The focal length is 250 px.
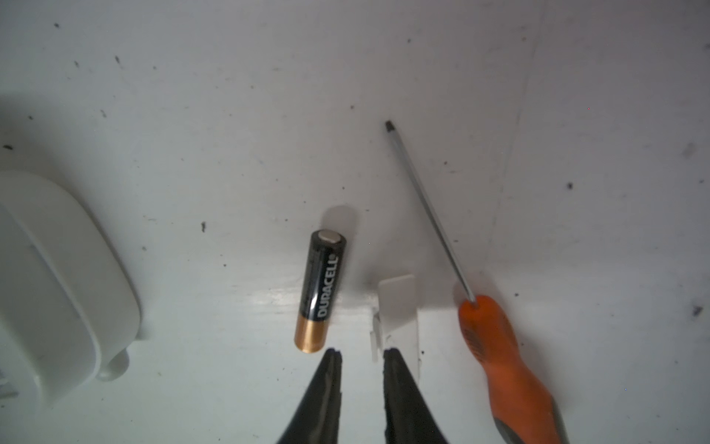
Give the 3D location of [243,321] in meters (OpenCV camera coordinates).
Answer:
(-0.055, 0.046, 0.121)

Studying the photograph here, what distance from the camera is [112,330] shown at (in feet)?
0.366

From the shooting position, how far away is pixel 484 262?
0.345ft

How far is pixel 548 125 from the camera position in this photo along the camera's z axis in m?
0.089

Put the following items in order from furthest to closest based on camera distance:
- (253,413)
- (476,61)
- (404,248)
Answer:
1. (253,413)
2. (404,248)
3. (476,61)

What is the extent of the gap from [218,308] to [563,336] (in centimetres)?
16.0

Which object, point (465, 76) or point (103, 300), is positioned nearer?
point (465, 76)

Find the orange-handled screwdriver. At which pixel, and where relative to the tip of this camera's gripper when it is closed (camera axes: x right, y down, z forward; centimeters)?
(499, 345), offset (5.4, -0.6, 0.0)

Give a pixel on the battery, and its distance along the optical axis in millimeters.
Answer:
(319, 292), 97 millimeters

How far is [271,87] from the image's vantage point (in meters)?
0.092

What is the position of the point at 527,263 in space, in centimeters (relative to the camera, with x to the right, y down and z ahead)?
(7.1, 1.7, 10.4)

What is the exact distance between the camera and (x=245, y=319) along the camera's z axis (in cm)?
12.1

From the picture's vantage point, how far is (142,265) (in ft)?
0.382

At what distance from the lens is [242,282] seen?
0.115m

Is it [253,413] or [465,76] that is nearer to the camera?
[465,76]

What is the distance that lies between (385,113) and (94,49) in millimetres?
110

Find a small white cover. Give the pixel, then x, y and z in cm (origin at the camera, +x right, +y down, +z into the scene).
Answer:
[400,312], at (2.0, 3.9, 11.5)

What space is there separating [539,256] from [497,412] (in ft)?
0.203

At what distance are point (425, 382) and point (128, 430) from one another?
0.183 m

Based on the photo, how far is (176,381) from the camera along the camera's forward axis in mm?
137
